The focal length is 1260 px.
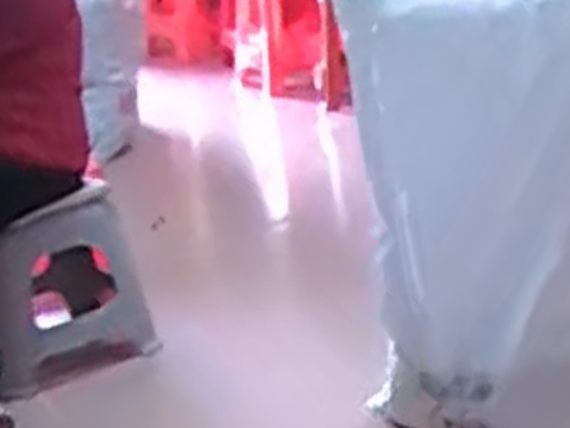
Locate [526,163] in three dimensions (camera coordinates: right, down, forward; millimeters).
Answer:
(348, -73, 1796)

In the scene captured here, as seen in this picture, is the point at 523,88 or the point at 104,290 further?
the point at 104,290

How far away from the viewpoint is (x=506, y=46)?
179.2cm

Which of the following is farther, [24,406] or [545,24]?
[24,406]

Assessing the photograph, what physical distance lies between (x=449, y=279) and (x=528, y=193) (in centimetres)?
17.1

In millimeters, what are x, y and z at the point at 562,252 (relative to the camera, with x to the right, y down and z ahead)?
(402, 57, 1807)

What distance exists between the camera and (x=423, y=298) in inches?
72.53

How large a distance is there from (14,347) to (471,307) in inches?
40.43

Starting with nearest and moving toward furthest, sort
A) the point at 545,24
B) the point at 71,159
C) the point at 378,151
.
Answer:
the point at 545,24 < the point at 378,151 < the point at 71,159

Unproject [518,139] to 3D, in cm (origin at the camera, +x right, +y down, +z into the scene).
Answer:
(33.3, -10.6, 178.4)

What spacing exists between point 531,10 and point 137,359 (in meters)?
1.040

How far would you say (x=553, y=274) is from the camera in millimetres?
1810

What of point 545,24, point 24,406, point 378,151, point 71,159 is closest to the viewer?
point 545,24

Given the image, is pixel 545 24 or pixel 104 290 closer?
pixel 545 24

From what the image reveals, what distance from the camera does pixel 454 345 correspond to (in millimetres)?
1833

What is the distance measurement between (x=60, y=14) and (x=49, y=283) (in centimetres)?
52.4

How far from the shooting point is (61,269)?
256.0cm

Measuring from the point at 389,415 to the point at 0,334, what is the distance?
0.855 metres

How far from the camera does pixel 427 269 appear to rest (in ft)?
6.066

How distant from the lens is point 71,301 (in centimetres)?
263.3

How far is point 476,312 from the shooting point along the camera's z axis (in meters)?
1.830

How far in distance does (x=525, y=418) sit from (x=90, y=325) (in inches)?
36.34

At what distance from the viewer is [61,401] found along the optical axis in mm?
2255
